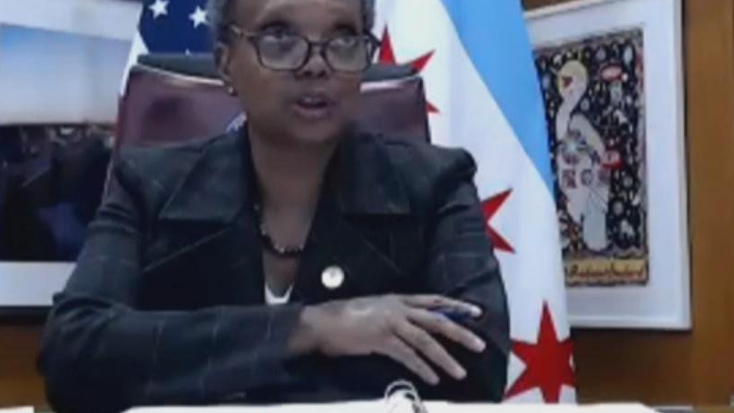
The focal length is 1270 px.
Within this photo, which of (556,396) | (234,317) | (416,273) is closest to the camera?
(234,317)

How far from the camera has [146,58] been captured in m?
2.11

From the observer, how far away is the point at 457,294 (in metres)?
1.66

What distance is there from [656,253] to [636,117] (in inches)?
11.1

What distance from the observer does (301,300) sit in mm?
1691

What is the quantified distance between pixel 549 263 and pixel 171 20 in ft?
3.01

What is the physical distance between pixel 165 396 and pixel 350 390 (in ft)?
0.67

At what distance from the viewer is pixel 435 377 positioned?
1.38m

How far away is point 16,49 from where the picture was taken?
271 centimetres

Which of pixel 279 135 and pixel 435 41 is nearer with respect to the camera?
pixel 279 135

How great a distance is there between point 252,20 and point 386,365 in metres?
0.65

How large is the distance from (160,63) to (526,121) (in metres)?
0.78

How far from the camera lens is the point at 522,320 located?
2.46 meters

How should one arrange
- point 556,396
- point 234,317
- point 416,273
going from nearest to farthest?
point 234,317, point 416,273, point 556,396

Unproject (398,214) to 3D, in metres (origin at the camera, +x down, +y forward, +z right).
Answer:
(0.01, 1.73, 0.04)

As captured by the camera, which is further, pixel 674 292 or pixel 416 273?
pixel 674 292

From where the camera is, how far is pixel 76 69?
9.15 ft

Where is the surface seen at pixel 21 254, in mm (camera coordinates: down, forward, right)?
(96, 2703, -710)

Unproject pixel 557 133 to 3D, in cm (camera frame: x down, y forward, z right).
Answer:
(-16, 273, 41)

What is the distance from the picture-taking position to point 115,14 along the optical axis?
2.86m

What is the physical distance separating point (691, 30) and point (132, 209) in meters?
1.29

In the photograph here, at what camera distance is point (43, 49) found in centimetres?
275
